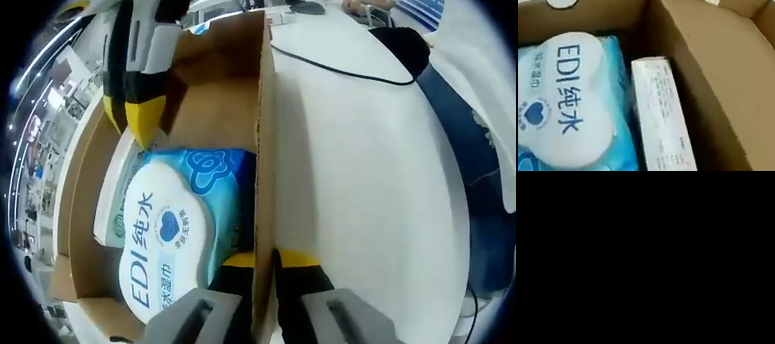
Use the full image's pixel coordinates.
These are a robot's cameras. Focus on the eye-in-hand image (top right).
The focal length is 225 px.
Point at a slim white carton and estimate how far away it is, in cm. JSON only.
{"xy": [665, 140], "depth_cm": 11.8}
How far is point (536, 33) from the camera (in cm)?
16.0
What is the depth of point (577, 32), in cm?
16.9
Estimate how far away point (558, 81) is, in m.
0.138
